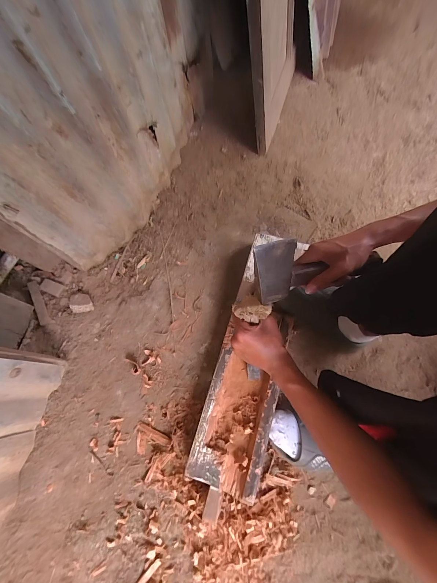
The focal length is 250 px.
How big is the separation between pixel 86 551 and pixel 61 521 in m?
0.073

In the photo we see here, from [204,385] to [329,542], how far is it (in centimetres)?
36.6

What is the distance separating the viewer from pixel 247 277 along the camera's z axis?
59.9 centimetres

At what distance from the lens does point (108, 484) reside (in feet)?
1.686

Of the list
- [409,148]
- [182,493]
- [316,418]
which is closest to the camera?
[316,418]

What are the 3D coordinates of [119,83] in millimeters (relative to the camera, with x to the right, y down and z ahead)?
(-179, -378, 461)

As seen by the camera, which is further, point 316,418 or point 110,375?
point 110,375

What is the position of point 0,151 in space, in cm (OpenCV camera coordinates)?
(-30.7, -19.7, 35.9)

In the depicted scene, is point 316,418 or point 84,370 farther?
point 84,370

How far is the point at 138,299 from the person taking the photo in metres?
0.653

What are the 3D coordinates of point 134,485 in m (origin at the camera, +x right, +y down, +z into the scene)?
(-0.169, 0.392, 0.514)

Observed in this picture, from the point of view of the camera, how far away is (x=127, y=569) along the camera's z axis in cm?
47.3

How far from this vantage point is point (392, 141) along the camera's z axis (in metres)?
0.755

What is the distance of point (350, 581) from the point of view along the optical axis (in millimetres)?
459

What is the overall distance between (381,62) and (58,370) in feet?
4.270

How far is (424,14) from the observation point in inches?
34.32

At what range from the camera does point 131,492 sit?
1.672 ft

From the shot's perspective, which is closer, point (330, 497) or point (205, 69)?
point (330, 497)

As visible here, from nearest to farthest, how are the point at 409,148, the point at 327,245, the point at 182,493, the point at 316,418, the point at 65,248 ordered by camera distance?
the point at 316,418
the point at 327,245
the point at 182,493
the point at 65,248
the point at 409,148

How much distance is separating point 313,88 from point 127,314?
0.948 m

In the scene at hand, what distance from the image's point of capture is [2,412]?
0.439 m

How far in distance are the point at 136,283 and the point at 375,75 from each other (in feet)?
3.305

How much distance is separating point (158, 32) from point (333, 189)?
550 millimetres
